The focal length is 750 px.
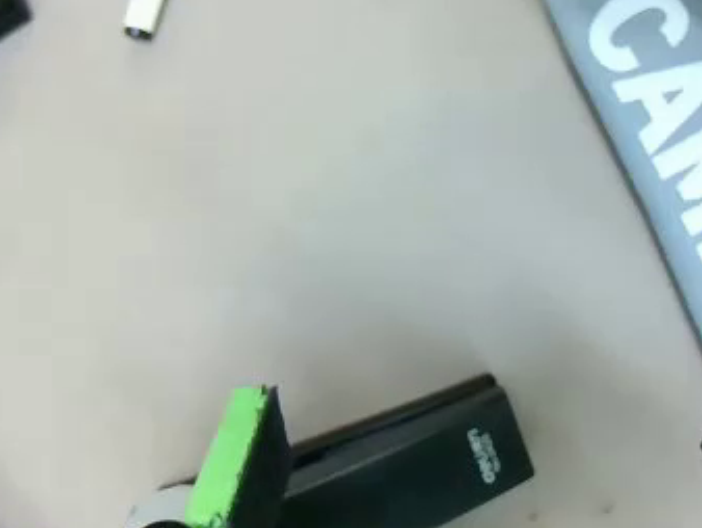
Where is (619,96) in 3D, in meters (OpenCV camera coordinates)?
(0.090, -0.056, 0.239)

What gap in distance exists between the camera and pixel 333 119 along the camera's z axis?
25.3cm

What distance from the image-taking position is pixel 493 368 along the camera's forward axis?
0.25 metres

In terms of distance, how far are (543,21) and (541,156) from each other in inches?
1.96

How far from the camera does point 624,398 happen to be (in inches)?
9.78

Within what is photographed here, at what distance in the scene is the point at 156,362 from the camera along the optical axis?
251 mm

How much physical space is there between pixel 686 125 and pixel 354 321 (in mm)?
127

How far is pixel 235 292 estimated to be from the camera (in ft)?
0.83

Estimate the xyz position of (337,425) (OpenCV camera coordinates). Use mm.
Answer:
(-5, 54, 250)

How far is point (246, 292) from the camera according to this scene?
0.25 metres

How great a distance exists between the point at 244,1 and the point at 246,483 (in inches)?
7.43

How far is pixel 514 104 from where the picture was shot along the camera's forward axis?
252mm

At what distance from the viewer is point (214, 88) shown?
0.25 meters

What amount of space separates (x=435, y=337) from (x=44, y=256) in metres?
0.14

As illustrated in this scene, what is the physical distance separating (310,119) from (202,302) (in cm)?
7.1

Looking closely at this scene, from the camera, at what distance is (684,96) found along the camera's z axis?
220 millimetres

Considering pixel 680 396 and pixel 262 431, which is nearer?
pixel 262 431

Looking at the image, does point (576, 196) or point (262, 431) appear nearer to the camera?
point (262, 431)

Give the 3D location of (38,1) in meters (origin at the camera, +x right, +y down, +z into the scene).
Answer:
(-0.119, -0.095, 0.255)

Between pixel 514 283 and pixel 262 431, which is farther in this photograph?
pixel 514 283

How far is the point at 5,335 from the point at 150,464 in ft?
0.23
